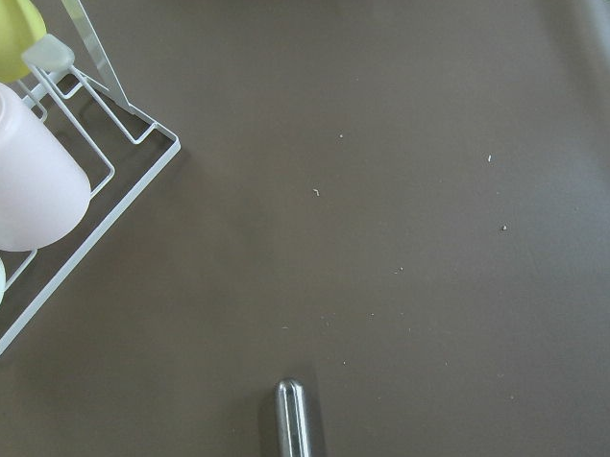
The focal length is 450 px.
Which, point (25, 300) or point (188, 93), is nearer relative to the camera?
point (25, 300)

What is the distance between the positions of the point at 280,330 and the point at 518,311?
0.209 metres

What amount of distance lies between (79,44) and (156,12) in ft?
0.265

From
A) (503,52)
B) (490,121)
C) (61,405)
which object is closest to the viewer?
(61,405)

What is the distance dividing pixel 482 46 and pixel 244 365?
40.7 centimetres

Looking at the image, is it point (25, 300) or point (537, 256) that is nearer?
point (25, 300)

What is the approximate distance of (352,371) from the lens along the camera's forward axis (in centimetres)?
36.1

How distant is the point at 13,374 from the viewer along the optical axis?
33.3 cm

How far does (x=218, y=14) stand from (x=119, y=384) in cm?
36.0

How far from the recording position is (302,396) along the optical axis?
13.32 inches

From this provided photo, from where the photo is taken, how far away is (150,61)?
42.9cm

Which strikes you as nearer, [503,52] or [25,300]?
[25,300]

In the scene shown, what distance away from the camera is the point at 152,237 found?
1.237ft

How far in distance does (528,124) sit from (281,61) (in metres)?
0.258

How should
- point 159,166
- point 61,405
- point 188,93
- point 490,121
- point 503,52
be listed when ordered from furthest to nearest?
point 503,52 > point 490,121 > point 188,93 > point 159,166 > point 61,405

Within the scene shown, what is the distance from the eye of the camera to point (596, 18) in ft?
1.672

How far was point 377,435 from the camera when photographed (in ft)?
1.144

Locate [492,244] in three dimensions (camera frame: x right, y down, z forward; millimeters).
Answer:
(172, 15, 410)

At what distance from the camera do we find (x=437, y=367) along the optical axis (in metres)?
0.370

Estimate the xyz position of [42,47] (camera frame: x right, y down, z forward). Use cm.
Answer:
(-14.2, -9.8, 24.2)

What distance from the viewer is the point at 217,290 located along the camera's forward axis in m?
0.369

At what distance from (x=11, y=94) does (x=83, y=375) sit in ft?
0.692

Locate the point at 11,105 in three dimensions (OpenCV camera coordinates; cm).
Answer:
(-15.2, -6.4, 23.0)
